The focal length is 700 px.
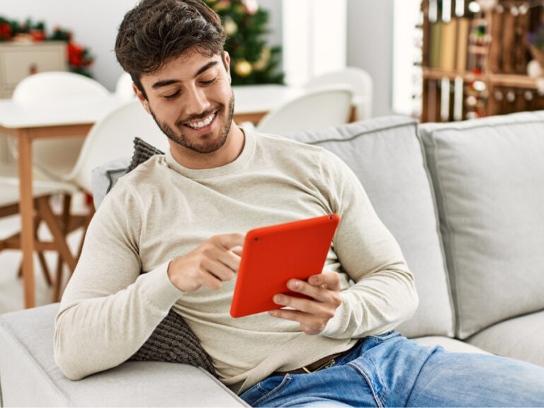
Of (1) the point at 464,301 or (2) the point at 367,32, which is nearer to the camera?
(1) the point at 464,301

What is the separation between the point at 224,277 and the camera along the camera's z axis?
1.01m

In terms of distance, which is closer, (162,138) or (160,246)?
(160,246)

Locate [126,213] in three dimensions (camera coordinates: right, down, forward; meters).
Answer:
(-0.25, 0.02, 1.23)

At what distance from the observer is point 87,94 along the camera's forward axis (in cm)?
361

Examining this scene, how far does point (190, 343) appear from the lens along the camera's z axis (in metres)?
1.19

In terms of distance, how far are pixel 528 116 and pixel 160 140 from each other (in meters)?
1.34

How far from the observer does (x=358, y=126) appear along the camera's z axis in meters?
1.63

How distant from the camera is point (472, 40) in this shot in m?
3.77

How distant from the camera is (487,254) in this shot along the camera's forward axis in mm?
1623

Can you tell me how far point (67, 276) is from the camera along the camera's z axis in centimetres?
328

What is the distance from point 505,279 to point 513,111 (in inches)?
85.4

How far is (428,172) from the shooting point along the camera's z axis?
1685mm

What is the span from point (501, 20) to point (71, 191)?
223cm

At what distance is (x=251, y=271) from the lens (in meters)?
0.94

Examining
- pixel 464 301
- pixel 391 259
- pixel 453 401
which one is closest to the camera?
pixel 453 401

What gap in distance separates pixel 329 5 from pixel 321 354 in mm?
4669

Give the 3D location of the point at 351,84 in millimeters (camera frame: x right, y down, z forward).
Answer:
(419, -628, 3688)

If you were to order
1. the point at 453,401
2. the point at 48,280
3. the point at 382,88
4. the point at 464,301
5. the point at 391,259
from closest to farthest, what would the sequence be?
the point at 453,401
the point at 391,259
the point at 464,301
the point at 48,280
the point at 382,88

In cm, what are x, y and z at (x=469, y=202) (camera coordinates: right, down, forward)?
(47, 0, 164)

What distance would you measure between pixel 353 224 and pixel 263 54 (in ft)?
13.2

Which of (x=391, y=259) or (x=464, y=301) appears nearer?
(x=391, y=259)

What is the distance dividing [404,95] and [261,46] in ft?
3.60
